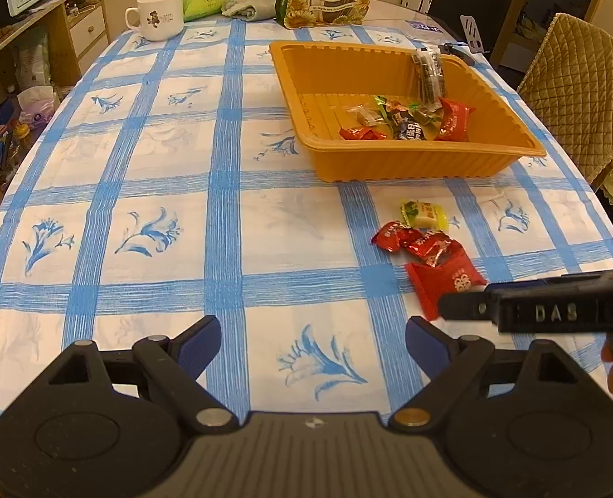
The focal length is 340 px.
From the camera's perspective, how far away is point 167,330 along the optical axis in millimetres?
221

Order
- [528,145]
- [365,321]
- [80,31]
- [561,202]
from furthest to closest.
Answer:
[80,31] → [561,202] → [528,145] → [365,321]

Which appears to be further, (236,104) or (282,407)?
(236,104)

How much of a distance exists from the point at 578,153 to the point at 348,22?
714mm

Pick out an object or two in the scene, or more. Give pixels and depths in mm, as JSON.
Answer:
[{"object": "table", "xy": [149, 168], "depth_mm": 305}, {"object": "white mug", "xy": [159, 13], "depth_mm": 436}, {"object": "dark packet", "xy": [429, 71], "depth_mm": 374}, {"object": "orange plastic tray", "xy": [413, 165], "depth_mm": 302}]

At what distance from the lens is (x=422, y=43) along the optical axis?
0.573 m

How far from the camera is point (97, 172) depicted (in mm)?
298

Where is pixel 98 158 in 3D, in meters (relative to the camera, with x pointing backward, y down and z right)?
(-0.309, -0.097, -0.228)

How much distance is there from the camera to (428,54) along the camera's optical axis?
14.42 inches

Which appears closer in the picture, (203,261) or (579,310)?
(579,310)

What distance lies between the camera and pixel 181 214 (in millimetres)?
278

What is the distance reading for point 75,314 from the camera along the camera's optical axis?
21.6cm

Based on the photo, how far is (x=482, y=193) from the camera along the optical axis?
1.084 ft

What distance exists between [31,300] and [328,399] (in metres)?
0.254

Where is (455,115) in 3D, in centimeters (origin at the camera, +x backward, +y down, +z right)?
(-35.1, -15.8, 17.7)

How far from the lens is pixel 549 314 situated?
0.130 m

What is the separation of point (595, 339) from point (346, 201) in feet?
0.981

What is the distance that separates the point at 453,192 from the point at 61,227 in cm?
39.2
